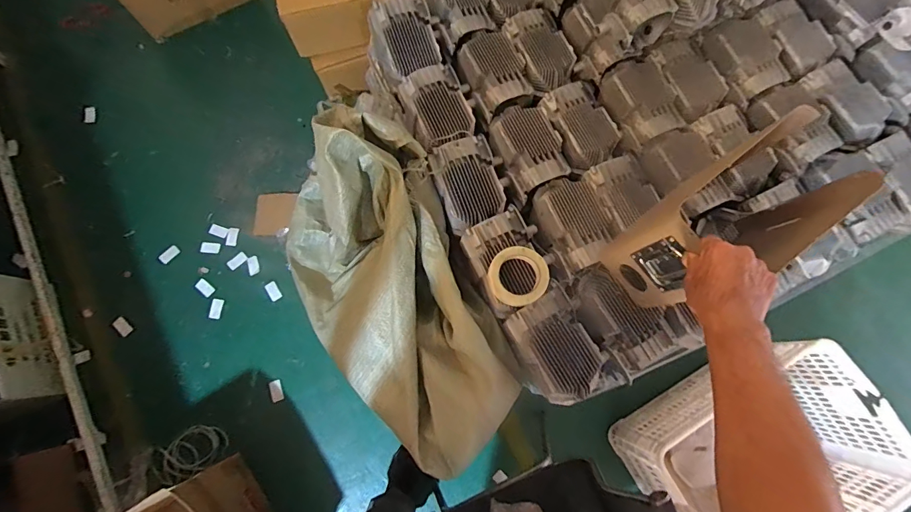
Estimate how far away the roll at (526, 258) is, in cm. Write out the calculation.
Edge pixels: (486, 276), (550, 276)
Physical size: about 12.4 cm
Apparent size = 550 - 486 = 64 px
Focal length: about 410 px
Distance from the camera = focal length * physical size / apparent size = 410 * 12.4 / 64 = 79.4 cm
